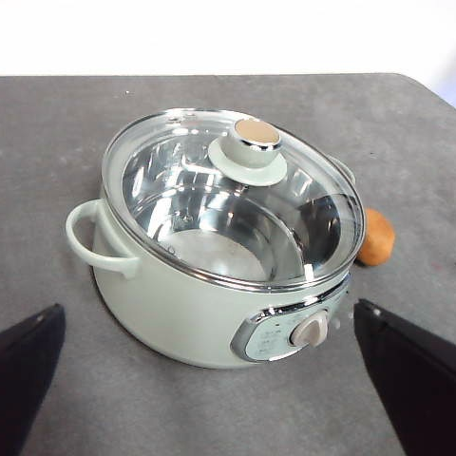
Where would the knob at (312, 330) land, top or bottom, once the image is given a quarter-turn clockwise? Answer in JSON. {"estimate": "bottom"}
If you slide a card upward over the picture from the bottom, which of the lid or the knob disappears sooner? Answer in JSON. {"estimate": "the knob"}
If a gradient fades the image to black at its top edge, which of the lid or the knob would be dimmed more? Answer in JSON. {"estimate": "the lid"}
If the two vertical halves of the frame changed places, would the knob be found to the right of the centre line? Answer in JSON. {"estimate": "no"}
